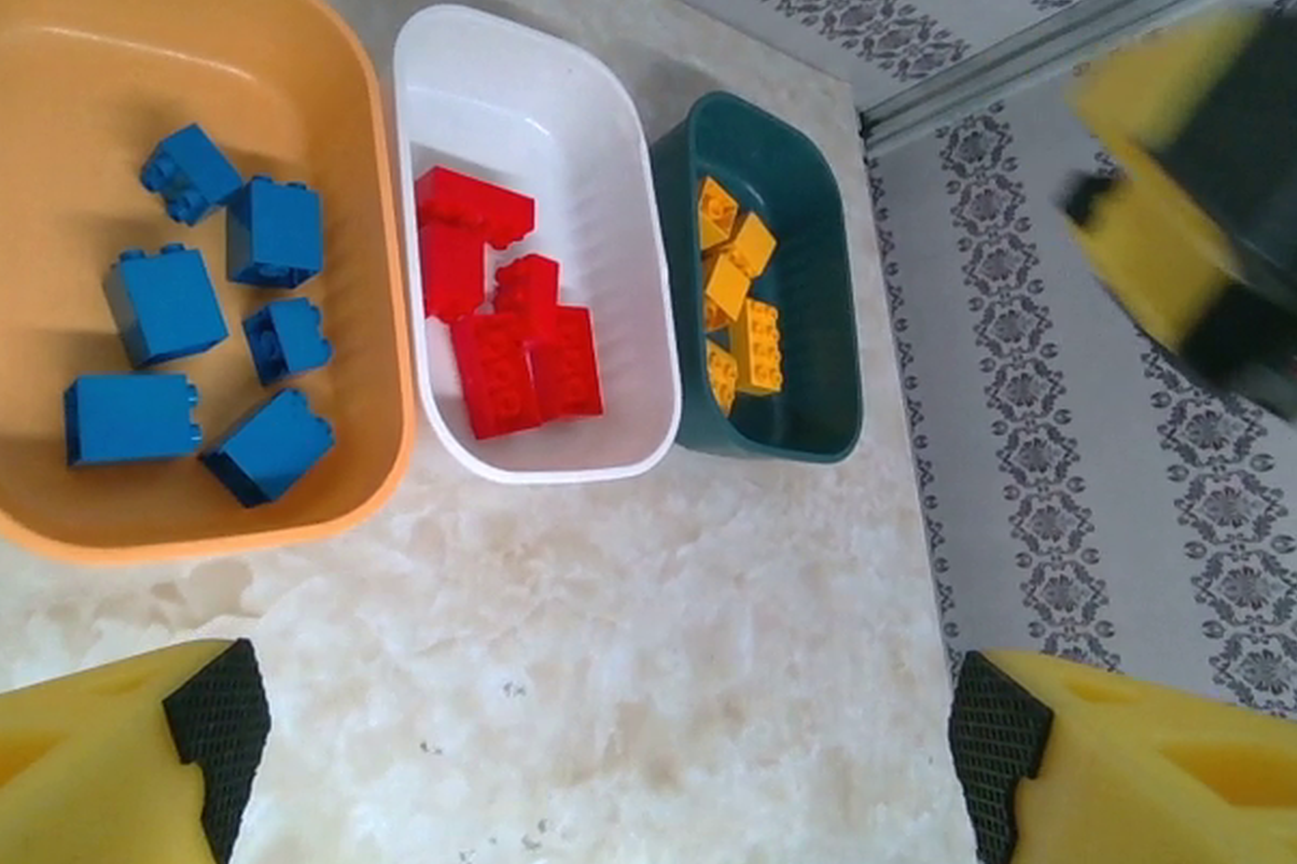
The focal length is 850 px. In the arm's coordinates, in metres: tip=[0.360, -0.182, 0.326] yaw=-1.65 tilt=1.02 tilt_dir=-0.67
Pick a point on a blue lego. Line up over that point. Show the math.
Blue lego: pixel (164, 304)
Spot straight below the gripper: (49, 671)
Offset right in the picture ≈ 0.007 m
Offset up in the picture ≈ 0.137 m
Picture right, in the arm's axes = (cos(yaw), sin(yaw)) = (cos(-1.65), sin(-1.65)) = (-0.079, -0.997)
Picture up, in the arm's axes = (-sin(yaw), cos(yaw)) = (0.997, -0.079)
Move = offset right × picture right + offset up × picture up = 0.007 × (-0.079, -0.997) + 0.137 × (0.997, -0.079) = (0.136, -0.018) m
Goal = tip + move = (0.360, -0.182) + (0.136, -0.018) = (0.496, -0.200) m
Length of the move = √(0.136² + (-0.018)²) = 0.137 m
Lined up to begin with (within 0.02 m)? 0.137 ≥ 0.02, so no
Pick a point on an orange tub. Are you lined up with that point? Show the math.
Orange tub: pixel (91, 35)
Spot straight below the gripper: (49, 671)
Offset right in the picture ≈ -0.037 m (measured in the arm's xy plane; from this camera angle, the point appears right of the landing spot)
Offset up in the picture ≈ 0.260 m
Picture right, in the arm's axes = (cos(yaw), sin(yaw)) = (cos(-1.65), sin(-1.65)) = (-0.079, -0.997)
Picture up, in the arm's axes = (-sin(yaw), cos(yaw)) = (0.997, -0.079)
Move = offset right × picture right + offset up × picture up = -0.037 × (-0.079, -0.997) + 0.260 × (0.997, -0.079) = (0.262, 0.016) m
Goal = tip + move = (0.360, -0.182) + (0.262, 0.016) = (0.622, -0.166) m
Length of the move = √(0.262² + 0.016²) = 0.262 m
Lined up (within 0.02 m)? 0.262 ≥ 0.02, so no
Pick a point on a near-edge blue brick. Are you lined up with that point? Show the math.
Near-edge blue brick: pixel (188, 171)
Spot straight below the gripper: (49, 671)
Offset right in the picture ≈ 0.006 m
Offset up in the picture ≈ 0.198 m
Picture right, in the arm's axes = (cos(yaw), sin(yaw)) = (cos(-1.65), sin(-1.65)) = (-0.079, -0.997)
Picture up, in the arm's axes = (-sin(yaw), cos(yaw)) = (0.997, -0.079)
Move = offset right × picture right + offset up × picture up = 0.006 × (-0.079, -0.997) + 0.198 × (0.997, -0.079) = (0.197, -0.022) m
Goal = tip + move = (0.360, -0.182) + (0.197, -0.022) = (0.557, -0.204) m
Length of the move = √(0.197² + (-0.022)²) = 0.198 m
Lined up (within 0.02 m)? 0.198 ≥ 0.02, so no
